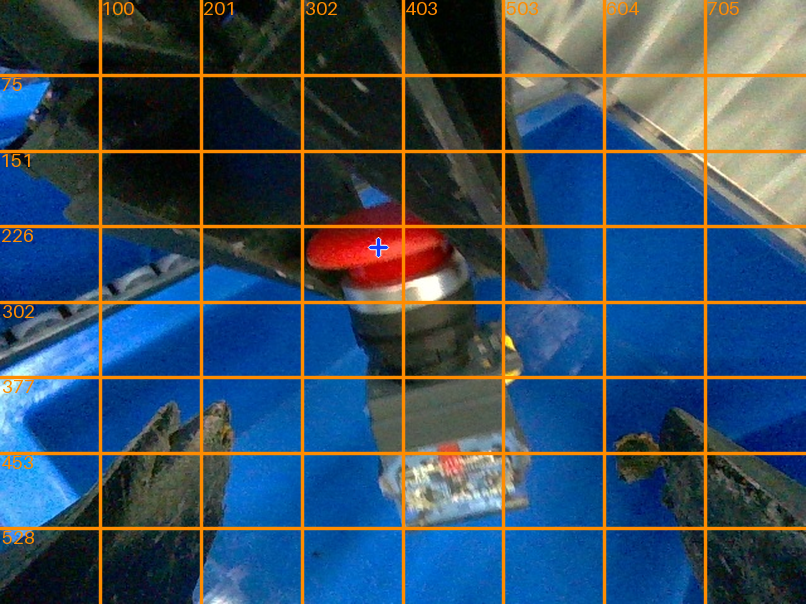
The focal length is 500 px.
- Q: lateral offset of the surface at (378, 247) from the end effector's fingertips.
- 1.3 centimetres to the left
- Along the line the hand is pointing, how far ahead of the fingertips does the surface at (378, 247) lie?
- 1.2 centimetres
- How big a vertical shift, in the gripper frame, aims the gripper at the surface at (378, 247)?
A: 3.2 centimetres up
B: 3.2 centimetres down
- A
